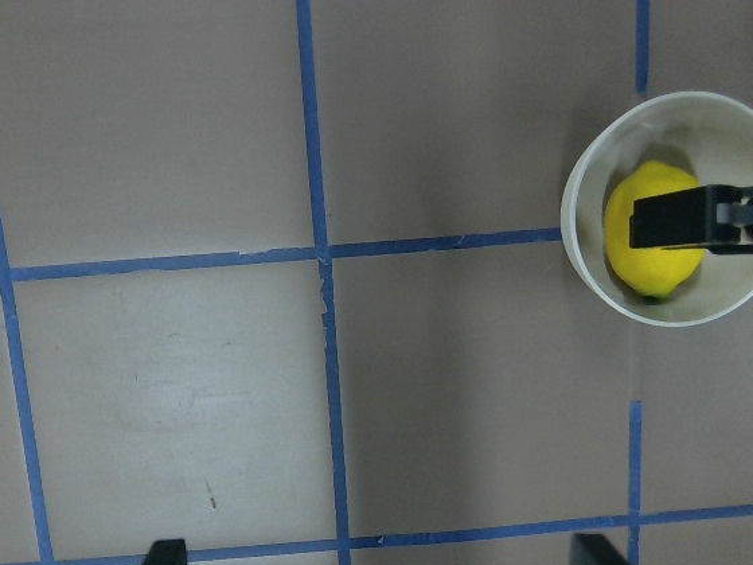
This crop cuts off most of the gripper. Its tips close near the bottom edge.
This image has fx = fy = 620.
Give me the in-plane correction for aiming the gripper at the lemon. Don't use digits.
right by twenty-one centimetres, up by six centimetres
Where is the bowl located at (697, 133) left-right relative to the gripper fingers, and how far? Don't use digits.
right by twenty-four centimetres
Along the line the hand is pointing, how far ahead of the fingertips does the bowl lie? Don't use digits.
twenty-nine centimetres
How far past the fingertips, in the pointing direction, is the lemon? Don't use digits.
twenty-seven centimetres
